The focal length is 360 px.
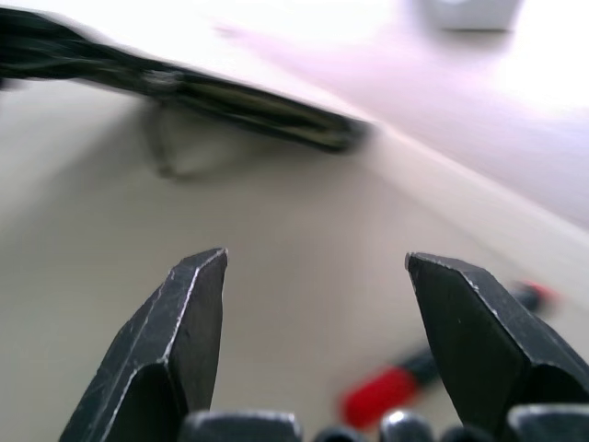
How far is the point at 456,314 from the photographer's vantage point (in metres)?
0.075

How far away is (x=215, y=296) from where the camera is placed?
0.086 metres

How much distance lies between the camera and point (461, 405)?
0.072m

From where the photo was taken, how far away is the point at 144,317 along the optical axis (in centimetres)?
6.4

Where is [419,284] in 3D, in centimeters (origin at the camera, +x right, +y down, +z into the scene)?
(3.5, 1.7, 9.7)

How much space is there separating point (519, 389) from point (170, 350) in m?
0.057

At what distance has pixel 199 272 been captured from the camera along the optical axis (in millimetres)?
77

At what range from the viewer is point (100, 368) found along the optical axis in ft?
0.188

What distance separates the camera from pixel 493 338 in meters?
0.063

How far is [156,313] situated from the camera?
6.5 cm

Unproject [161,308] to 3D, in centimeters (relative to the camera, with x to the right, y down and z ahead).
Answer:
(-2.3, 1.6, 6.6)

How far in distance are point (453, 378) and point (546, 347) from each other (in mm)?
23

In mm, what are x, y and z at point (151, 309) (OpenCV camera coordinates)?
(-25, 16, 66)

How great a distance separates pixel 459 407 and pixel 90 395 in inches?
2.68

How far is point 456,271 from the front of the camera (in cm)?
7.6
